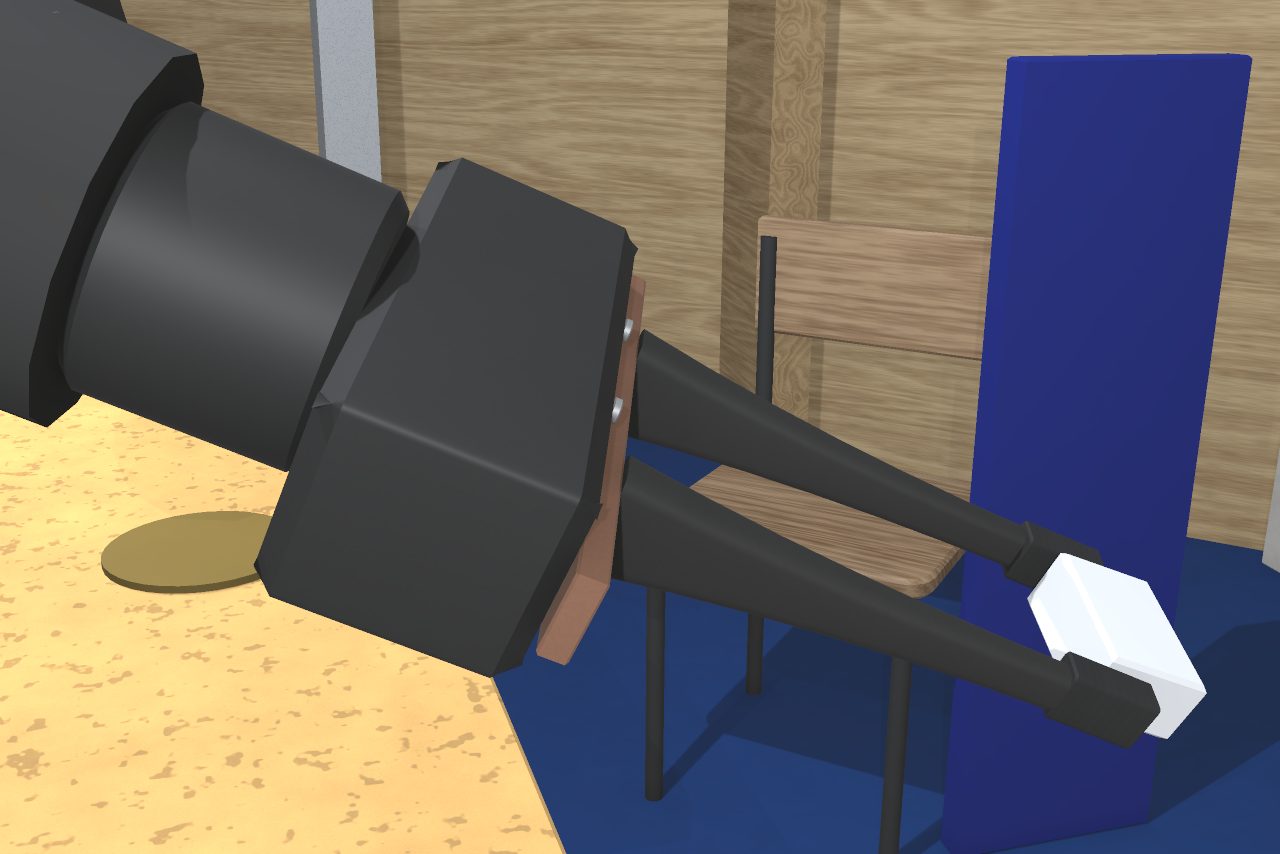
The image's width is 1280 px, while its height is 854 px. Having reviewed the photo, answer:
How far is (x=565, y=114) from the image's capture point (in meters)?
3.676

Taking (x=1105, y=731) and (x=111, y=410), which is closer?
(x=1105, y=731)

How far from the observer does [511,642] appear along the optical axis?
0.241m

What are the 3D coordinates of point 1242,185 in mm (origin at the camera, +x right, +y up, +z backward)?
(1261, 505, -2949)

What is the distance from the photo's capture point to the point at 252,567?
2.341 ft

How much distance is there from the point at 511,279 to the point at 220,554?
1.637ft

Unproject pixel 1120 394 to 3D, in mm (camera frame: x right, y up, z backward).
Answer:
(641, 43, -1880)

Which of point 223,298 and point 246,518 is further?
point 246,518

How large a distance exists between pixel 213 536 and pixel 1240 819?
6.182ft

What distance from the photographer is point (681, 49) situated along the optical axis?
11.384 ft

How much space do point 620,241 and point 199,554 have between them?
48.1 centimetres

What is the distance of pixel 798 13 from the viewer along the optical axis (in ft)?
10.250

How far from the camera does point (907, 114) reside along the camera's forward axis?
3246 millimetres

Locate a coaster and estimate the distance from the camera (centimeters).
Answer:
(188, 553), 73.0 centimeters

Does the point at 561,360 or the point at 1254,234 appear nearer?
the point at 561,360

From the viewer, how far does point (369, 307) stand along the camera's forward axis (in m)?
0.253

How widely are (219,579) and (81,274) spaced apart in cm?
48.0

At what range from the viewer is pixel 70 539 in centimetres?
75.7
